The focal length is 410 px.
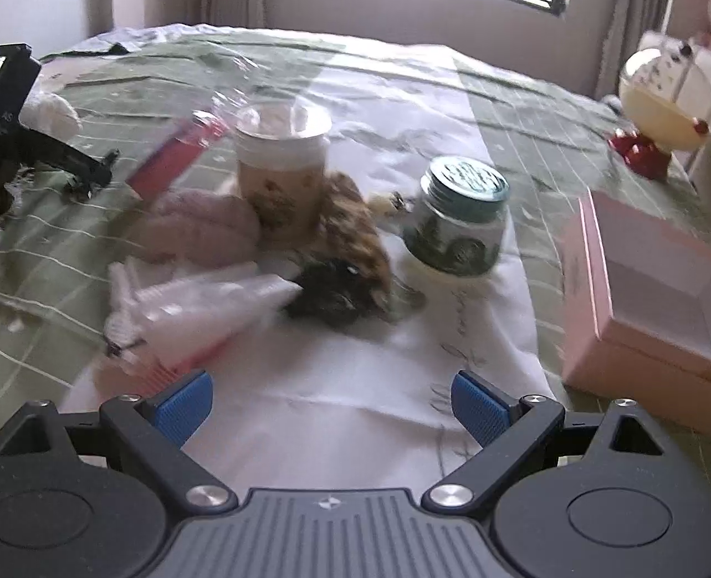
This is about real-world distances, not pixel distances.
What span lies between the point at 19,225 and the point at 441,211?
0.383 meters

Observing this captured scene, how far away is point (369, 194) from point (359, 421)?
0.244 m

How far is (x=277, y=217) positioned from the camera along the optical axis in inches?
12.28

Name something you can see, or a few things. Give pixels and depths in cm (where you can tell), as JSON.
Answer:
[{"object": "white cloth strip", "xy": [463, 324], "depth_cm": 28.7}, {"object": "paper-sleeved clear plastic cup", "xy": [281, 170]}, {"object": "green-lidded glass jar", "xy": [455, 221]}]

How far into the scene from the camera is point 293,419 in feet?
0.708

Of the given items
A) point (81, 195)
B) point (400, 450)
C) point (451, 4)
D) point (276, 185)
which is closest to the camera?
point (400, 450)

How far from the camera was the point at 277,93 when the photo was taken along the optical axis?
23.82 inches

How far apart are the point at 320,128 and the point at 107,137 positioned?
0.341m

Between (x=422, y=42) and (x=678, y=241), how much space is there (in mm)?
1859

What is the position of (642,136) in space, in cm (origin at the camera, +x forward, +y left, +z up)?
(66.3, -60.1, 30.8)

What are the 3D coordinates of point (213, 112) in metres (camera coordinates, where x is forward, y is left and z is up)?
(0.286, 0.109, 0.137)

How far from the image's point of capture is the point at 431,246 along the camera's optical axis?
306 millimetres

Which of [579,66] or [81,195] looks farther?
[579,66]

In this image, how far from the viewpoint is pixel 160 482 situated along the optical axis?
0.058m

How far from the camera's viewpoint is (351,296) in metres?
0.276

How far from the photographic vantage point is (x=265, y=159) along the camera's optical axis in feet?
0.916

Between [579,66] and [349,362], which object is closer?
[349,362]

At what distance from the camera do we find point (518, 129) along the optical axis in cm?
63.2
